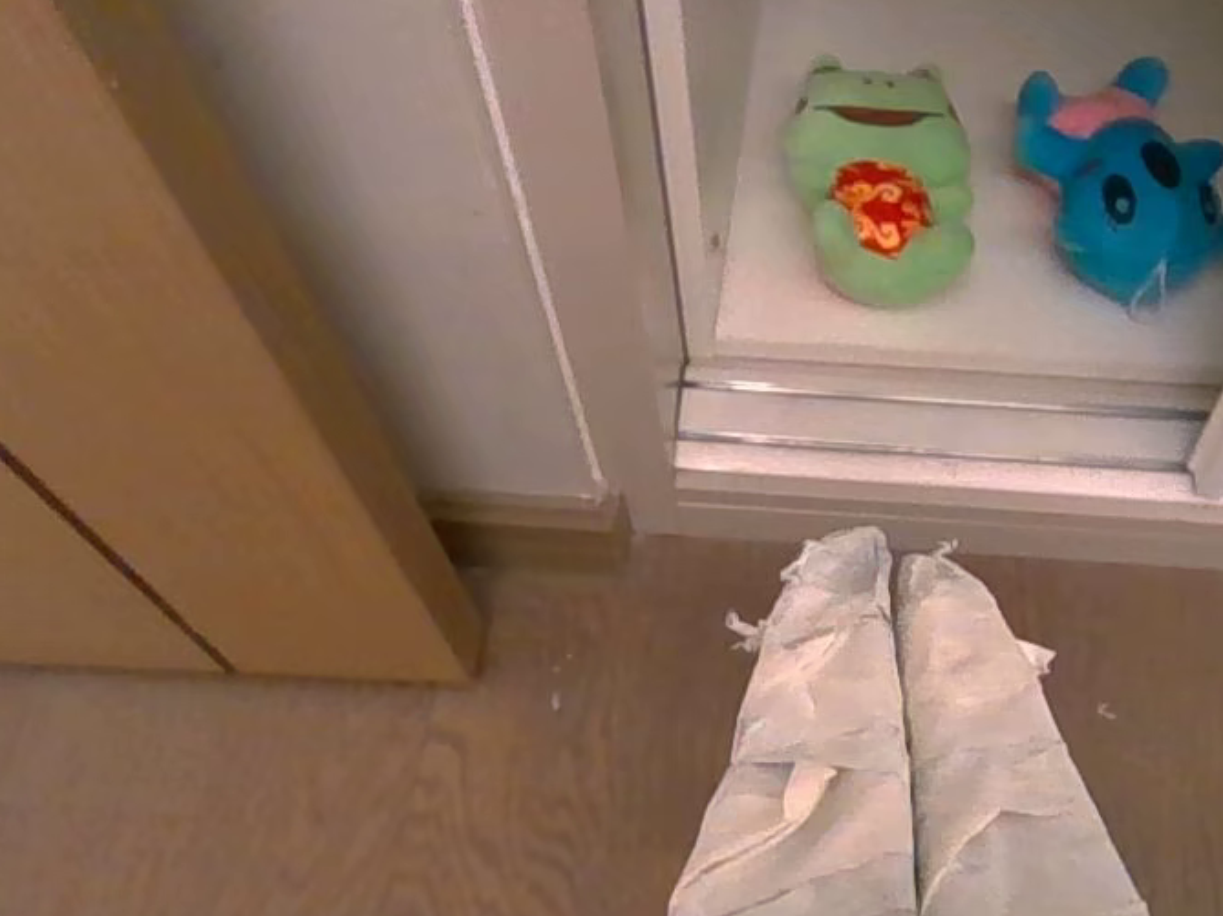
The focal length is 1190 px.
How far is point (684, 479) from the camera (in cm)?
77.2
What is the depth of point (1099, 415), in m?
0.773
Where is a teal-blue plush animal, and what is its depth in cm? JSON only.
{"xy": [1143, 229], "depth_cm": 73.6}
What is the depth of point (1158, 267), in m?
0.752
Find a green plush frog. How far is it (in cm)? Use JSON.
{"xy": [876, 141], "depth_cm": 76.9}
